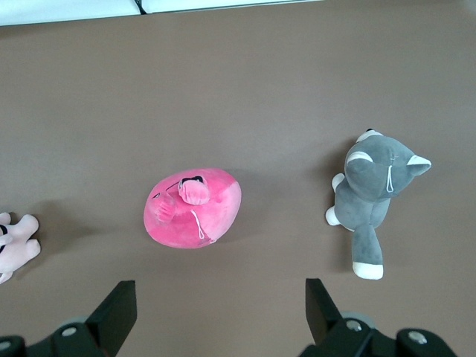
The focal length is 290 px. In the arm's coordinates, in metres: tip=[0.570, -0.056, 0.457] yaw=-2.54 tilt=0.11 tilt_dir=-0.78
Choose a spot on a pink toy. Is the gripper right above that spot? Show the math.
Pink toy: pixel (192, 206)
Spot straight below the gripper: (236, 209)
Gap right in the picture ≈ -0.071 m
Gap up in the picture ≈ 0.016 m
Picture right, in the arm's axes = (cos(yaw), sin(yaw)) = (cos(-2.54), sin(-2.54)) = (-0.824, -0.566)
Picture up, in the arm's axes = (-sin(yaw), cos(yaw)) = (0.566, -0.824)
Move = gap right · picture right + gap up · picture up = -0.071 · (-0.824, -0.566) + 0.016 · (0.566, -0.824) = (0.068, 0.027) m
Goal = tip + move = (0.570, -0.056) + (0.068, 0.027) = (0.638, -0.029) m
Distance to move = √(0.068² + 0.027²) = 0.073 m
Lined up (within 0.02 m)? 0.073 ≥ 0.02, so no
